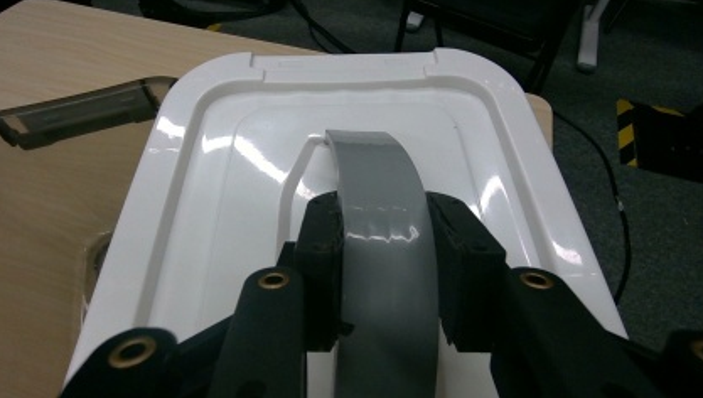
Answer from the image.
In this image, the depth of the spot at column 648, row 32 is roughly 1638 mm.
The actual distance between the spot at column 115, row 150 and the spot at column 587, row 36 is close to 1857 mm.
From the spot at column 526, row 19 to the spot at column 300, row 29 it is 1056 mm.
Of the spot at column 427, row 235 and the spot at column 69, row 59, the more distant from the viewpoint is the spot at column 69, row 59.
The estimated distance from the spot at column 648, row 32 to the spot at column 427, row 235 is 2168 mm.
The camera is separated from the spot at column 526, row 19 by 942 mm.
